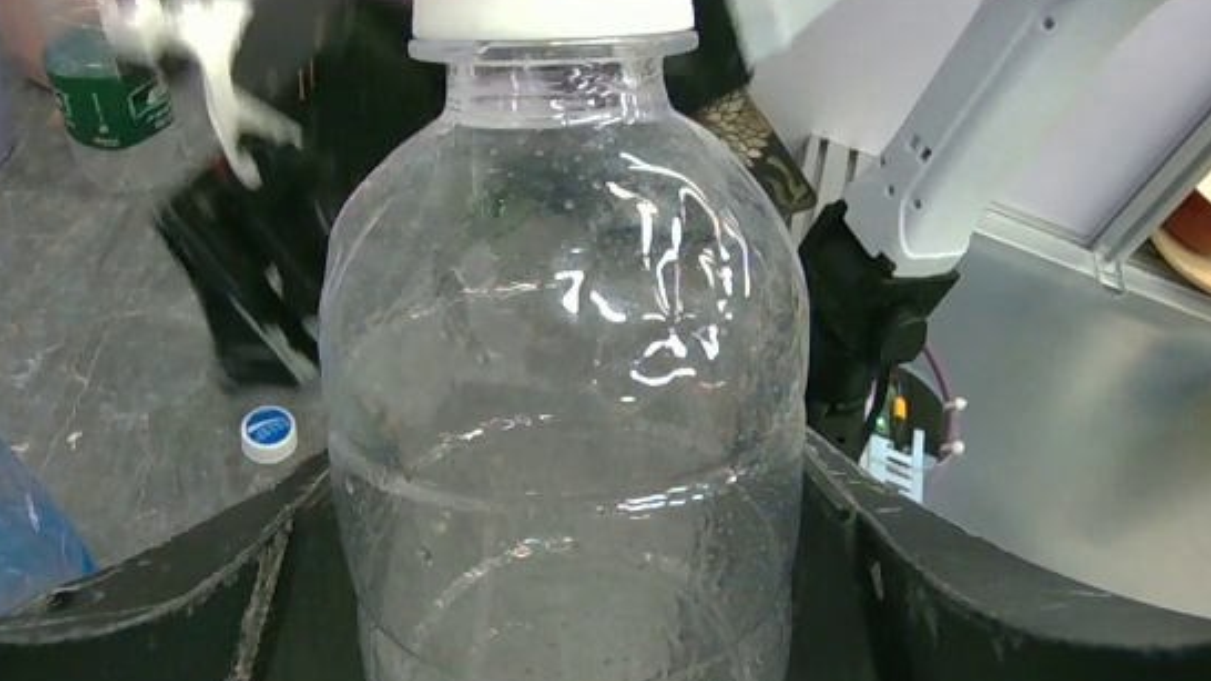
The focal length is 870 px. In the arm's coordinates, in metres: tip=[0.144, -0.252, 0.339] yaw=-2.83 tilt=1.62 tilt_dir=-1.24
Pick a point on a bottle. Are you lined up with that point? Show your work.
Bottle: pixel (562, 324)
Spot straight below the gripper: (582, 435)
Gap right in the picture ≈ -0.012 m
Gap up in the picture ≈ -0.032 m (measured parallel to the ground, though from here the point appears above the landing spot)
Picture right, in the arm's axes = (cos(yaw), sin(yaw)) = (cos(-2.83), sin(-2.83)) = (-0.952, -0.307)
Picture up, in the arm's axes = (-sin(yaw), cos(yaw)) = (0.307, -0.952)
Move = gap right × picture right + gap up × picture up = -0.012 × (-0.952, -0.307) + (-0.032) × (0.307, -0.952) = (0.002, 0.034) m
Target = tip + move = (0.144, -0.252) + (0.002, 0.034) = (0.146, -0.218) m
Distance to move = √(0.002² + 0.034²) = 0.034 m
Lined up (within 0.02 m)? 0.034 ≥ 0.02, so no
